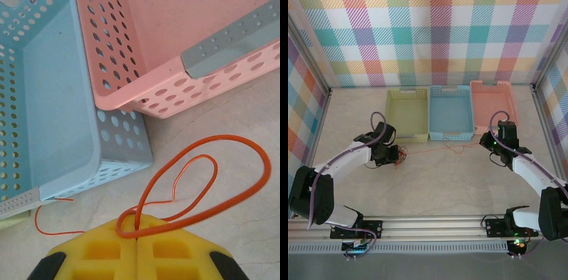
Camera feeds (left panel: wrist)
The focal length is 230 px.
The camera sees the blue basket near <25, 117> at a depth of 33.9 centimeters.
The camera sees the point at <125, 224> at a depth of 8.1 centimeters.
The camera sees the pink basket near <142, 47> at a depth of 23.9 centimeters.
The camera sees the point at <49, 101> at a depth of 31.5 centimeters.
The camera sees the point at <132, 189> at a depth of 22.1 centimeters.
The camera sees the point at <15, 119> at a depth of 32.4 centimeters.
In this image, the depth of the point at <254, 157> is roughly 16.7 centimeters.
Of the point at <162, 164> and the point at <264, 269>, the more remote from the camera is the point at <162, 164>.
